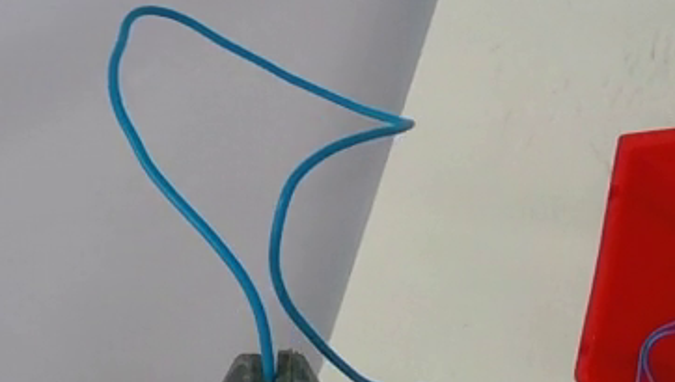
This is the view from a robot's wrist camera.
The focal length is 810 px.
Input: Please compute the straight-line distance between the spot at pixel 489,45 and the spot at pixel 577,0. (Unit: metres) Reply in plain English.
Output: Straight-line distance, the spot at pixel 489,45 to the spot at pixel 577,0: 0.091 m.
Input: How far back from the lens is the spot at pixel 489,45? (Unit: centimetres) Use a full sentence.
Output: The distance from the camera to the spot at pixel 489,45 is 71.9 cm.
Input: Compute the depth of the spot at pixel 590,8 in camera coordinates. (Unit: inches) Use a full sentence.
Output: From the viewpoint of this photo, the spot at pixel 590,8 is 25.0 in away.
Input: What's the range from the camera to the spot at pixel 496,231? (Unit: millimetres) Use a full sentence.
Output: Measured from the camera, the spot at pixel 496,231 is 635 mm away.
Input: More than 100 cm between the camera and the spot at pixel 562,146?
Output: no
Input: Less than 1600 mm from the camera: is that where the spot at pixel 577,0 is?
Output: yes
